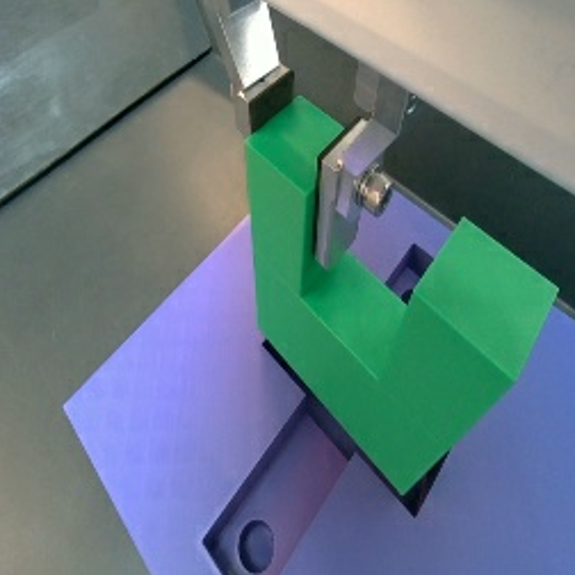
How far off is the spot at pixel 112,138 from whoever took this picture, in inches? 15.1 in
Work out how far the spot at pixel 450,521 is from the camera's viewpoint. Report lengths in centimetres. 16.7 cm
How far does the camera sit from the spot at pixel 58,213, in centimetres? 33.7 cm
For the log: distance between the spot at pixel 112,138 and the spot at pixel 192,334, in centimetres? 25.8 cm
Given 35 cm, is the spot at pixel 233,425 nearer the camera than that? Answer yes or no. yes
